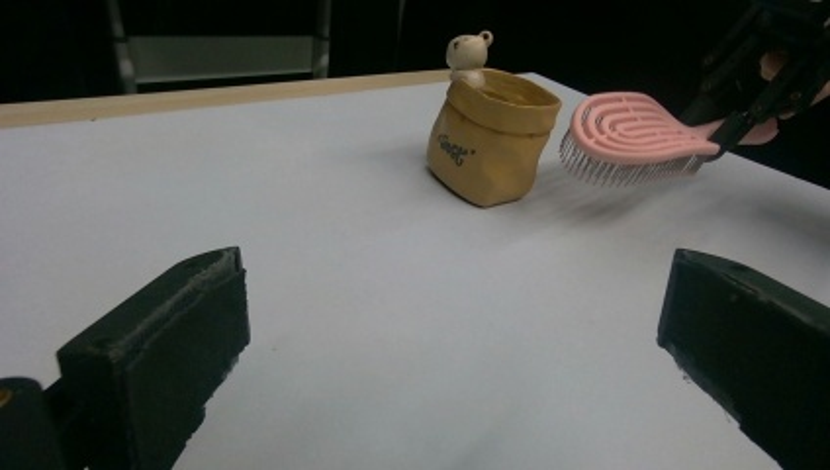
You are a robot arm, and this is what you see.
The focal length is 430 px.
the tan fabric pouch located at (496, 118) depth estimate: 26.8 centimeters.
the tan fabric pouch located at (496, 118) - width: 7.6 centimeters.
